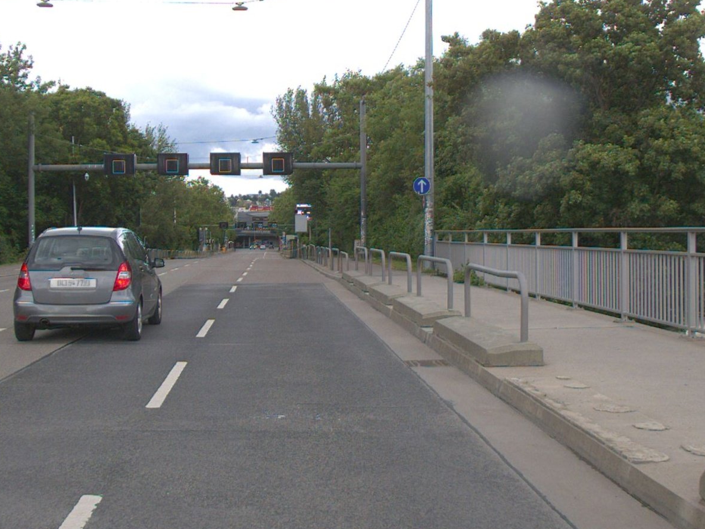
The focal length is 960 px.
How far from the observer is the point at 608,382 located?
881cm

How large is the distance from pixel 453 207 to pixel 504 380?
26278 millimetres

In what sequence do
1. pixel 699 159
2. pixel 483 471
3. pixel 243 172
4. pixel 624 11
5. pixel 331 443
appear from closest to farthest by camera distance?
pixel 483 471, pixel 331 443, pixel 699 159, pixel 624 11, pixel 243 172

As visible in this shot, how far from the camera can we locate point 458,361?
1135 cm

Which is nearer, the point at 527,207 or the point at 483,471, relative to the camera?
the point at 483,471

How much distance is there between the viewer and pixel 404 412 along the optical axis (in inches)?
329

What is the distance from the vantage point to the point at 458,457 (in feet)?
21.8

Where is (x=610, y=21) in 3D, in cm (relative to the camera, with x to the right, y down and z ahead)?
(646, -581, 2441)

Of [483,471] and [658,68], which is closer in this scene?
[483,471]

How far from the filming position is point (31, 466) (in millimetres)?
6237

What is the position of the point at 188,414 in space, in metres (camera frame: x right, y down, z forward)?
(-1.38, 1.20, 8.05)

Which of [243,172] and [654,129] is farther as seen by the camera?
[243,172]

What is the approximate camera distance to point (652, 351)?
10924 mm

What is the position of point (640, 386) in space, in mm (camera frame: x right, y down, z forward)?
(2511, 1010, 8591)

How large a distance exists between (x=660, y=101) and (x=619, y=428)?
73.7ft

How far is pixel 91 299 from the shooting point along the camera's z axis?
12.4 meters

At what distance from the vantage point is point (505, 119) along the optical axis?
93.1 ft

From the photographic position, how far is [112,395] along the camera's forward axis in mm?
8904

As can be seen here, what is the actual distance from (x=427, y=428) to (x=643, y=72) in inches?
776

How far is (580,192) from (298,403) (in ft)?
50.6

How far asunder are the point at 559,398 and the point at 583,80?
2159 centimetres

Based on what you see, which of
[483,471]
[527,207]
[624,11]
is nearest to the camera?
[483,471]

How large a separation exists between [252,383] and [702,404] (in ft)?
14.0
